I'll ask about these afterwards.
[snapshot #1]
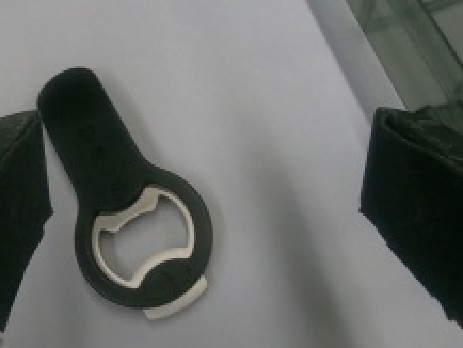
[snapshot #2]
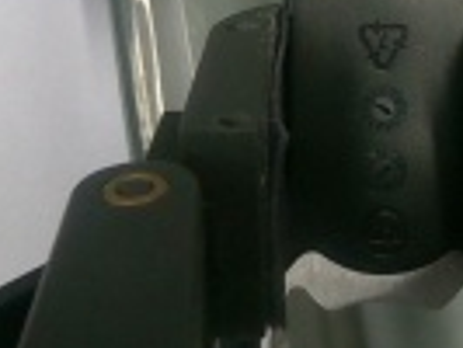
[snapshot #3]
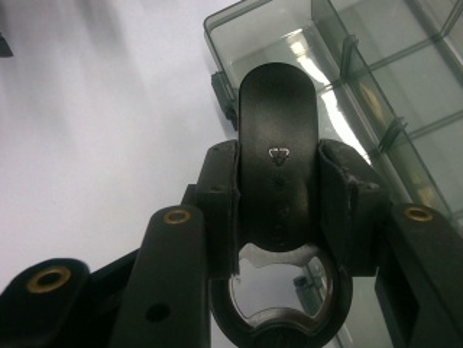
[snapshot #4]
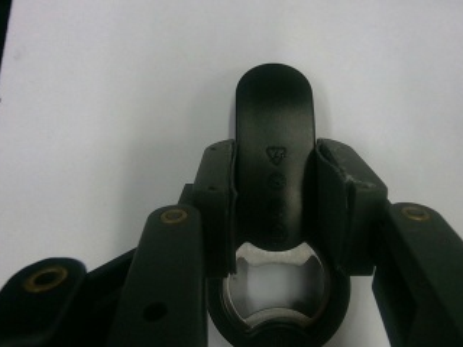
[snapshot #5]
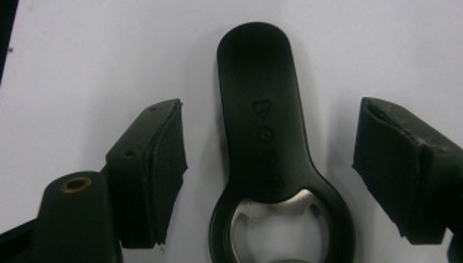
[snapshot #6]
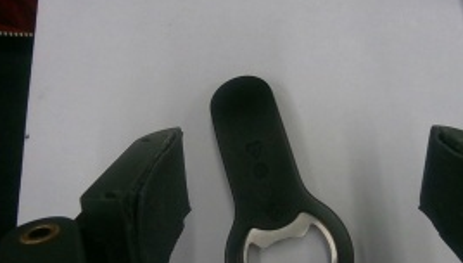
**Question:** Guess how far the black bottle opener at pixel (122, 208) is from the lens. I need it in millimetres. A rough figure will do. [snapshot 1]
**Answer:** 151

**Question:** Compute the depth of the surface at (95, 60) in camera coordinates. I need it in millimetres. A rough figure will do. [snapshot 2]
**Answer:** 157

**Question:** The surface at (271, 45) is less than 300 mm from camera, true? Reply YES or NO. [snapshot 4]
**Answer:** YES

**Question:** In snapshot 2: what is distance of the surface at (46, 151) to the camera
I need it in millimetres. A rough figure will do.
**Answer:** 156

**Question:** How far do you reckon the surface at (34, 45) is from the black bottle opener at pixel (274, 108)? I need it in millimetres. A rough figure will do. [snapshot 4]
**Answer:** 108

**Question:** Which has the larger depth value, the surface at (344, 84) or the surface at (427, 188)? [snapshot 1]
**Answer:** surface at (344, 84)

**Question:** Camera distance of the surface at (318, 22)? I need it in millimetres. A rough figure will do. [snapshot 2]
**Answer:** 89

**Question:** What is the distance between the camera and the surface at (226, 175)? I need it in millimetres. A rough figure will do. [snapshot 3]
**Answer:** 80

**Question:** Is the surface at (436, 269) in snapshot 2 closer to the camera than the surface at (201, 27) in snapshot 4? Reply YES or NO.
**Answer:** YES

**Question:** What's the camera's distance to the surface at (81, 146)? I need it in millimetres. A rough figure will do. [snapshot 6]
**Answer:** 172

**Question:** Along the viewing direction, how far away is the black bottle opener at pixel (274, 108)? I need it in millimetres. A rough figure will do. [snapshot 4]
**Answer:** 93

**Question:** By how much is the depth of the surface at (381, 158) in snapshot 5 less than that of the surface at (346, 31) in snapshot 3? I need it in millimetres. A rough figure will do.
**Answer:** 77

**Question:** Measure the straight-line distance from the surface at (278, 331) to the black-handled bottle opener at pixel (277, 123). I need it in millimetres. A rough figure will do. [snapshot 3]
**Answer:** 59

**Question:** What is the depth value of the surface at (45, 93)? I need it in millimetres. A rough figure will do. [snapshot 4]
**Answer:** 130

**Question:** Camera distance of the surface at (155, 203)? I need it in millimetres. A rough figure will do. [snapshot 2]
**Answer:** 70

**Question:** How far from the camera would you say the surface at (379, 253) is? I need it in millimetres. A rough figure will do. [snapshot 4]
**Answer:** 69

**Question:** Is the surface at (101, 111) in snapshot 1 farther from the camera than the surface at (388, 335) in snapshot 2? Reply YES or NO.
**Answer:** YES

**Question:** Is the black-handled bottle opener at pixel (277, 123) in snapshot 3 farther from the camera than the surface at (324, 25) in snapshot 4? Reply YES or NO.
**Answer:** NO

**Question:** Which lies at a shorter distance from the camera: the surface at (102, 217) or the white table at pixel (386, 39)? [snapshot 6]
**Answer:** surface at (102, 217)

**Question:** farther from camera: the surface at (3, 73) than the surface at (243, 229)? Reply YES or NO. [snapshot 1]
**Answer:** YES

